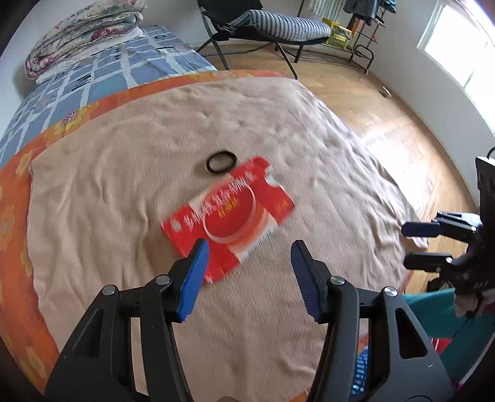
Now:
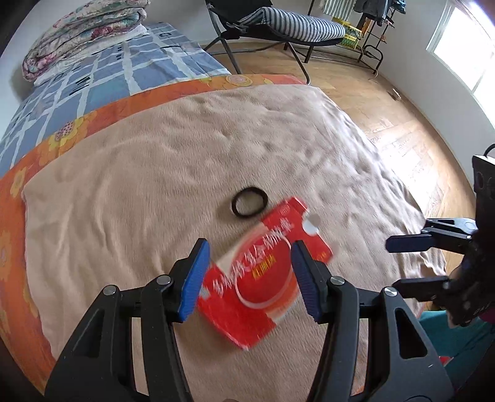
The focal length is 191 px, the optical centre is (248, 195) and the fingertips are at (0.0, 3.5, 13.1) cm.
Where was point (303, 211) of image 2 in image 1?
[266, 166]
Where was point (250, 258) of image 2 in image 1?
[217, 200]
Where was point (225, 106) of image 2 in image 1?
[208, 94]
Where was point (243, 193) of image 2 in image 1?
[216, 155]
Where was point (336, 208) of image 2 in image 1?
[302, 171]
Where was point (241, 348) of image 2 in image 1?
[206, 282]
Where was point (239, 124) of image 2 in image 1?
[218, 107]
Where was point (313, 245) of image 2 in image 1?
[273, 194]
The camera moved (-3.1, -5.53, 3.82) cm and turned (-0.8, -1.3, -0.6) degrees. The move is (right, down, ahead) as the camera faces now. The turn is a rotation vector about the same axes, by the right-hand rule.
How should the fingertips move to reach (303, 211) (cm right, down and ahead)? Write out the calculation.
In image 1: (266, 166)
Lens distortion: small
Corrected for the turn = (266, 166) rotated by (0.8, 1.3, 0.6) degrees = (271, 163)
Disparity in y = 163 - 211 = -48 px
Pixels from centre = 163 - 195 = -32 px
Depth = (focal length * move down - pixels from centre * move ahead) / disparity = (191 * (-5.53) - (-32) * 3.82) / (-48) = (-1056.23 - (-122.24)) / (-48) = -933.99 / (-48) = 19.5 cm
Right of the camera: about 5.8 cm
Down from the camera: about 1.6 cm
From the fingertips = (right, down, depth) - fingertips = (5.8, 1.6, 19.5) - (0.0, 3.5, 13.1) = (5.8, -1.9, 6.4) cm
If I closed now, would that point be between the fingertips? no
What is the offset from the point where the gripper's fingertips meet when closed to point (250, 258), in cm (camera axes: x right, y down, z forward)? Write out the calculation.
In image 1: (217, 200)
Lens distortion: small
Corrected for the turn = (217, 200) rotated by (0.8, 1.3, 0.6) degrees = (221, 197)
Disparity in y = 197 - 258 = -61 px
Pixels from centre = 197 - 195 = 2 px
Depth = (focal length * move down - pixels from centre * move ahead) / disparity = (191 * (-5.53) - 2 * 3.82) / (-61) = (-1056.23 - 7.64) / (-61) = -1063.87 / (-61) = 17.4 cm
Right of the camera: about 0.2 cm
Down from the camera: about 6.0 cm
From the fingertips = (right, down, depth) - fingertips = (0.2, 6.0, 17.4) - (0.0, 3.5, 13.1) = (0.2, 2.5, 4.3) cm
If I closed now, would that point be between the fingertips? no
